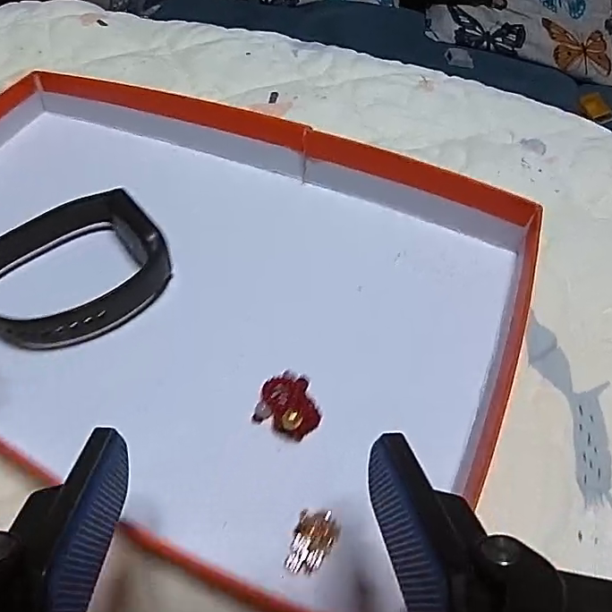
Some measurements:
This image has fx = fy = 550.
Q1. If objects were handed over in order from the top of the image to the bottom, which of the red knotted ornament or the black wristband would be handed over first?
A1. the black wristband

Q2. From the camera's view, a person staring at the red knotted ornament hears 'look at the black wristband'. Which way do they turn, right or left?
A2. left

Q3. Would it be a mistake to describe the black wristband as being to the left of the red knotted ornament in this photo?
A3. no

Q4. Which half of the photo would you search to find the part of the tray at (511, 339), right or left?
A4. right

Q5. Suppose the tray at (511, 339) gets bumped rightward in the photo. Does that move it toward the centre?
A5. no

